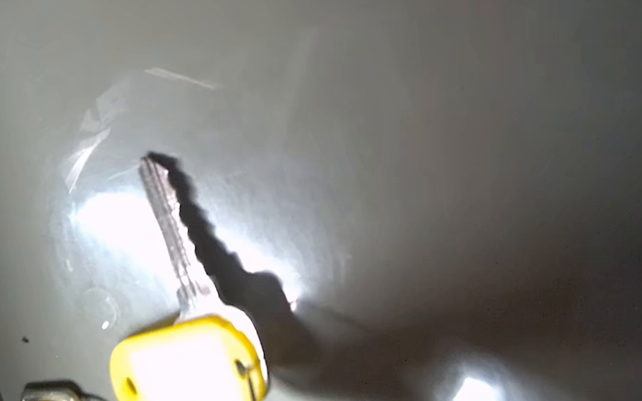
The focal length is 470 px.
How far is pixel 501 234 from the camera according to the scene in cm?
8.9

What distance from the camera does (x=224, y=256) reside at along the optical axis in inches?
4.05

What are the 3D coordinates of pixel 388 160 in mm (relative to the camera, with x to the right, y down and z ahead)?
(12, -7, 89)

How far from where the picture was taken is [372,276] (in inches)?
3.80

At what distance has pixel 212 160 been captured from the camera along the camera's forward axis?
0.10 m

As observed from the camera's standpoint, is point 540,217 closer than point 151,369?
Yes

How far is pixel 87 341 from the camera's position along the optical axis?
0.394ft

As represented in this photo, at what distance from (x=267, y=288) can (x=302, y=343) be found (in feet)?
0.04

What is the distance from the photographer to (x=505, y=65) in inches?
3.18

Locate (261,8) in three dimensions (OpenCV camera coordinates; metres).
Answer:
(-0.011, -0.033, 0.086)

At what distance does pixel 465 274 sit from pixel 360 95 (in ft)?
0.12

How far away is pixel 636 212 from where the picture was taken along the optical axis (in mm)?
83

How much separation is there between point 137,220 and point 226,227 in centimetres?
2.3

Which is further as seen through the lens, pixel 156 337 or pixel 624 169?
pixel 156 337

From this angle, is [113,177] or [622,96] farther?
[113,177]

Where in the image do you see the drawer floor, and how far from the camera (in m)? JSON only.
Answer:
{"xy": [468, 135], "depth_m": 0.085}

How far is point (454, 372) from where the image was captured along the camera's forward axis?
99 millimetres

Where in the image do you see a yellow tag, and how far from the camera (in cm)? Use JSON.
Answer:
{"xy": [181, 383], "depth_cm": 10.7}

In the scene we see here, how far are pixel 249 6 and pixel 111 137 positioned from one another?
0.04 m
